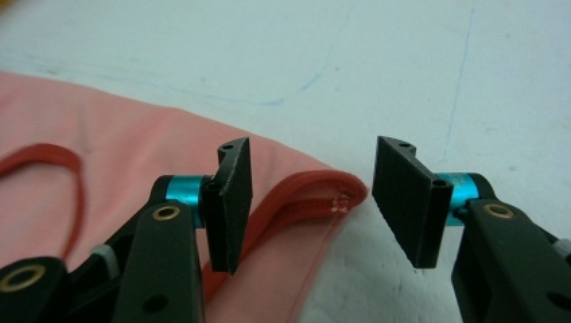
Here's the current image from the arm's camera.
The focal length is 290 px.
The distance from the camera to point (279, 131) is 15.3 cm.
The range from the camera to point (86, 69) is 23.0 cm.
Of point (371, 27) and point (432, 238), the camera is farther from point (371, 27).
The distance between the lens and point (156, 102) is 18.7 cm.
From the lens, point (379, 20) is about 18.0 cm away.
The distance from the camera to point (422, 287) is 10.2 cm.
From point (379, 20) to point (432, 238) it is 15.2 cm.
